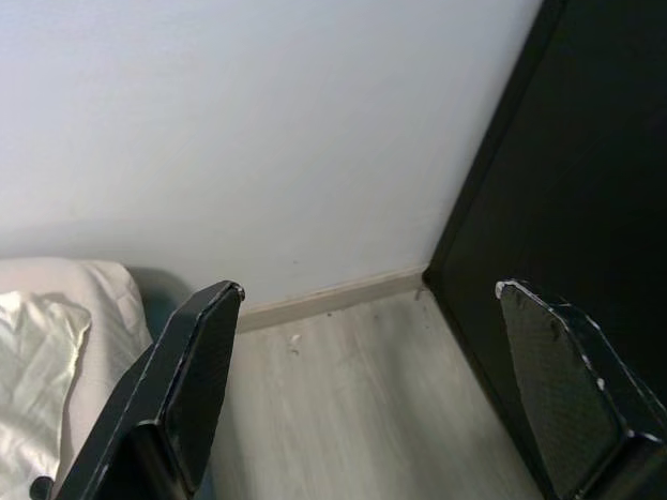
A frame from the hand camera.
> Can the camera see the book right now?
no
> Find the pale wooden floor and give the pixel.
(348, 389)
